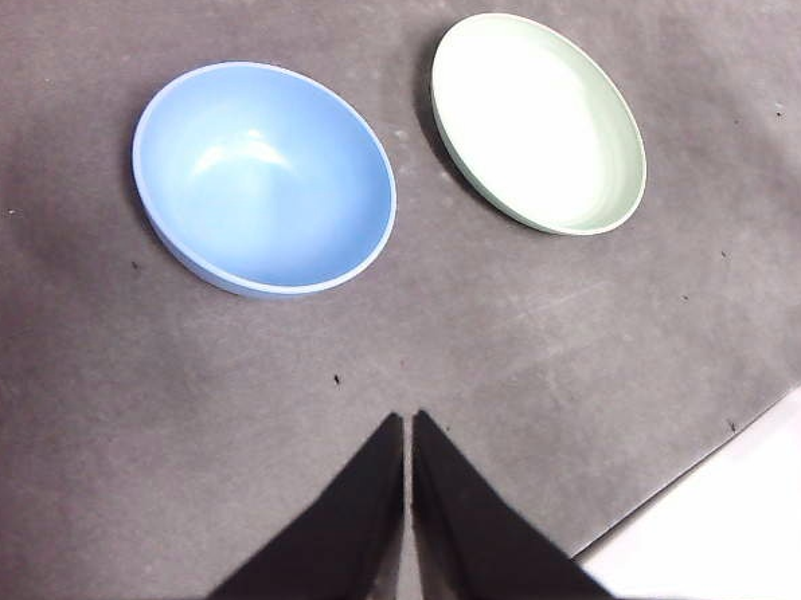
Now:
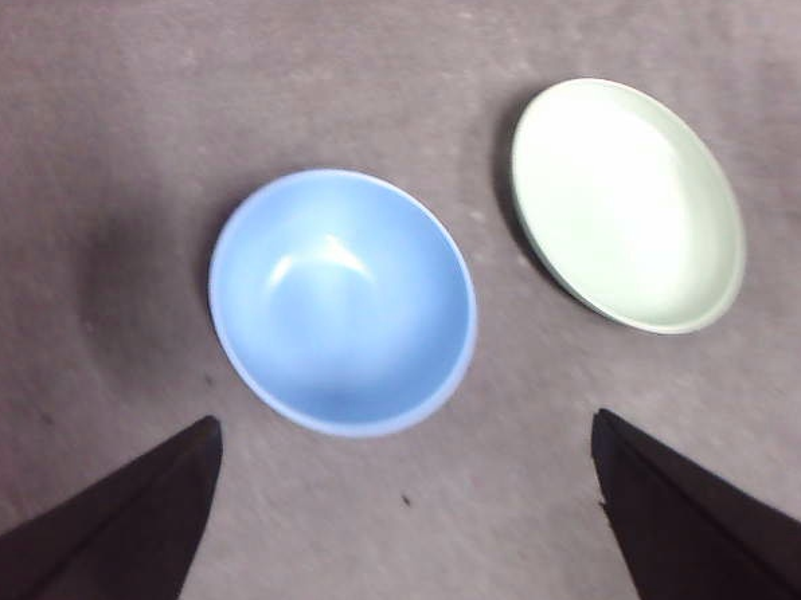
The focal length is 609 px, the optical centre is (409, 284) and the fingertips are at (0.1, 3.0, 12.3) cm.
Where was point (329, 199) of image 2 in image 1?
[251, 90]
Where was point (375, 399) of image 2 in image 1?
[302, 274]
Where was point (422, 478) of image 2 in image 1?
[352, 361]
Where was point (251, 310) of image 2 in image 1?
[177, 188]
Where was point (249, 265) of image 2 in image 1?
[172, 148]
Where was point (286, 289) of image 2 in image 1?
[212, 179]
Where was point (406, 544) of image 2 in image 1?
[339, 418]
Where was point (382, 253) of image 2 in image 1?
[306, 149]
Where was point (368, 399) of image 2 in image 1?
[296, 275]
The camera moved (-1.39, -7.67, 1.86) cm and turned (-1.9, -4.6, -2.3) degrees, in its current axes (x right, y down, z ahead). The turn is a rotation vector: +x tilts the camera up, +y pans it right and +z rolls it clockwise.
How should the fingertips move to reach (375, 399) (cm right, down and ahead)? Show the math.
Match in image 1: (302, 274)
Lens distortion: small
Without the rotation = (302, 274) rotated by (1.9, 4.6, 2.3) degrees = (353, 251)
Shift in y = 251 − 399 = -148 px
Pixels from centre = 251 − 284 = -33 px
Depth = (focal length × move down − pixels from centre × move ahead) / shift = (609 × (-7.67) − (-33) × 1.86) / (-148) = (-4671.03 − (-61.38)) / (-148) = -4609.65 / (-148) = 31.1 cm
Right of the camera = (x − centre x) × depth / focal length = (375 − 409) × 31.1 / 609 = -1.7 cm
Down from the camera = (y − centre y) × depth / focal length = (399 − 284) × 31.1 / 609 = 5.9 cm
Offset = (right, down, depth) − fingertips = (-1.7, 5.9, 31.1) − (0.1, 3.0, 12.3) = (-1.8, 2.9, 18.8) cm
Would closing now pinch that exact spot? no
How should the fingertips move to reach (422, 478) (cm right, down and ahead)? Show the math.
Match in image 1: (352, 361)
Lens distortion: small
Without the rotation = (352, 361) rotated by (1.9, 4.6, 2.3) degrees = (399, 339)
Shift in y = 339 − 478 = -139 px
Pixels from centre = 339 − 284 = 55 px
Depth = (focal length × move down − pixels from centre × move ahead) / shift = (609 × (-7.67) − 55 × 1.86) / (-139) = (-4671.03 − 102.3) / (-139) = -4773.33 / (-139) = 34.3 cm
Right of the camera = (x − centre x) × depth / focal length = (422 − 409) × 34.3 / 609 = 0.7 cm
Down from the camera = (y − centre y) × depth / focal length = (478 − 284) × 34.3 / 609 = 10.9 cm
Offset = (right, down, depth) − fingertips = (0.7, 10.9, 34.3) − (0.1, 3.0, 12.3) = (0.6, 7.9, 22.0) cm
Would closing now pinch that exact spot? no
